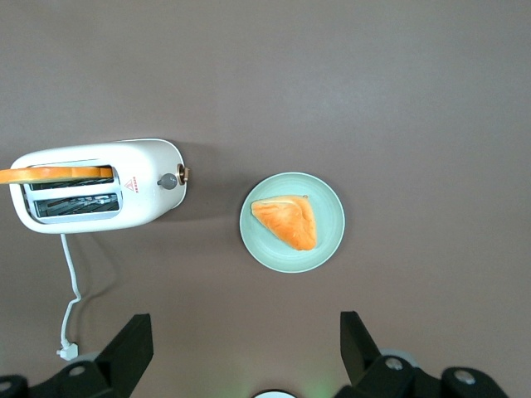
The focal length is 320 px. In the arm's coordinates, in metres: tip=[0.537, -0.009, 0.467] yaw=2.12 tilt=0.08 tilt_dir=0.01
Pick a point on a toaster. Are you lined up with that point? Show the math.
Toaster: pixel (146, 184)
Going straight down, the gripper lands at: (275, 179)
Error right in the picture ≈ -0.182 m
Error up in the picture ≈ 0.017 m
Picture right, in the arm's axes = (cos(yaw), sin(yaw)) = (cos(2.12), sin(2.12)) = (-0.522, 0.853)
Picture up, in the arm's axes = (-sin(yaw), cos(yaw)) = (-0.853, -0.522)
Move = error right * picture right + error up * picture up = -0.182 * (-0.522, 0.853) + 0.017 * (-0.853, -0.522) = (0.081, -0.164) m
Goal = tip + move = (0.537, -0.009) + (0.081, -0.164) = (0.618, -0.173) m
Distance to move = sqrt(0.081^2 + (-0.164)^2) = 0.183 m
Lined up (within 0.02 m)? 0.183 >= 0.02, so no
